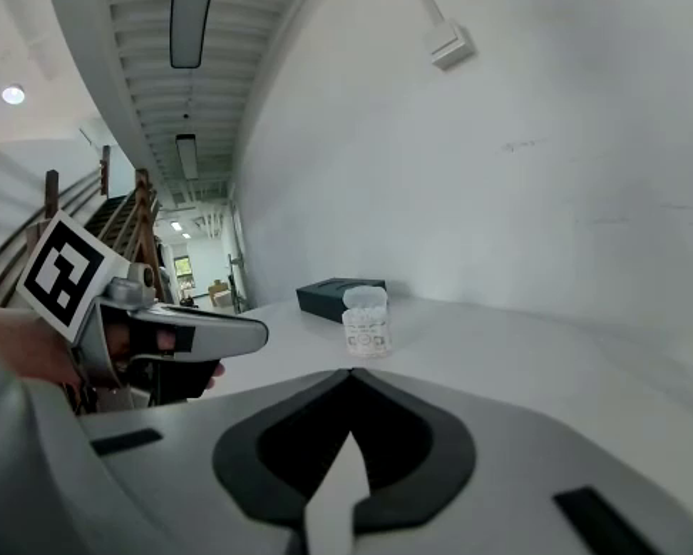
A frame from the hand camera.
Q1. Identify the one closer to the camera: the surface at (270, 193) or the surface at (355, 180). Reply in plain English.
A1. Measured from the camera, the closer of the surface at (270, 193) and the surface at (355, 180) is the surface at (355, 180).

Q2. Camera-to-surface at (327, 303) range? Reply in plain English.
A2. From the lens, the surface at (327, 303) is about 53.3 cm away.

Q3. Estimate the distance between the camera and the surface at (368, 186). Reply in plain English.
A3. The range from the camera to the surface at (368, 186) is 63.9 cm.

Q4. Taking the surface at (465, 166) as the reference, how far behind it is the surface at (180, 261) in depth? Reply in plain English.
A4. From the camera, the surface at (180, 261) is more distant than the surface at (465, 166) by 289.2 cm.

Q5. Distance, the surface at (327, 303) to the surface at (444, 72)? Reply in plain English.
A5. The distance from the surface at (327, 303) to the surface at (444, 72) is 62.0 cm.

